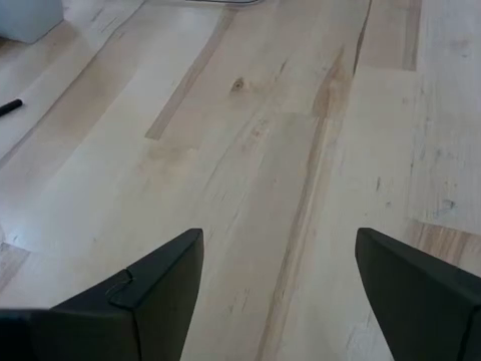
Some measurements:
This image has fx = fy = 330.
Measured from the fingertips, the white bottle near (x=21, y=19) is 34.5 centimetres away.
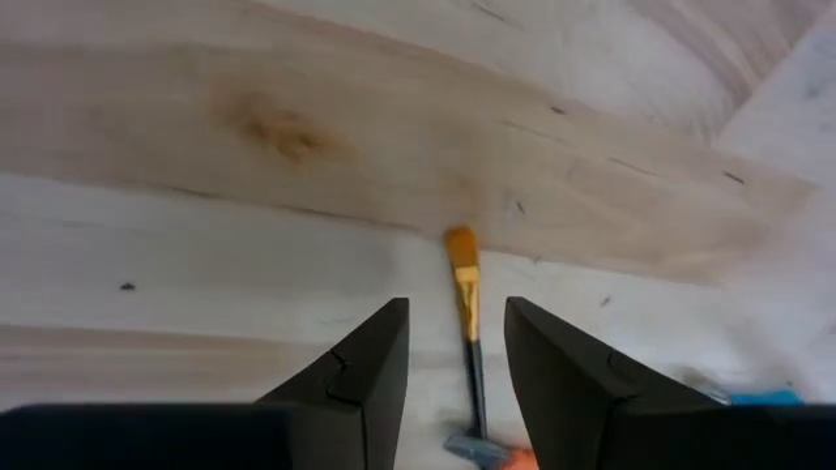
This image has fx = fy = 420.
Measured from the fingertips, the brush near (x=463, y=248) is 1.7 centimetres away.
